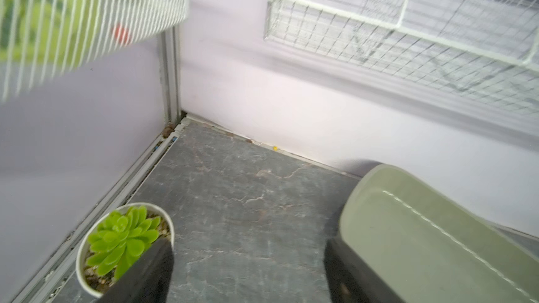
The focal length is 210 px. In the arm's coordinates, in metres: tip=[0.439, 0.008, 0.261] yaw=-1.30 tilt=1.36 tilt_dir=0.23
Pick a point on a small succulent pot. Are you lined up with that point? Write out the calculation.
Small succulent pot: at (99, 270)
Going straight down, the gripper lands: below the image
Offset right in the image ~ -0.111 m
Offset up in the image ~ 0.032 m
Image right, in the arm's axes = (cos(yaw), sin(yaw)) = (cos(-1.30), sin(-1.30)) = (0.267, -0.964)
Image up, in the arm's axes = (-sin(yaw), cos(yaw)) = (0.964, 0.267)
Move = offset right * image right + offset up * image up = -0.111 * (0.267, -0.964) + 0.032 * (0.964, 0.267) = (0.001, 0.116) m
New position = tip + move = (0.439, 0.008) + (0.001, 0.116) = (0.440, 0.124) m
Distance to move = sqrt(0.001**2 + 0.116**2) = 0.116 m
Lined up (within 0.02 m)? 0.116 >= 0.02, so no
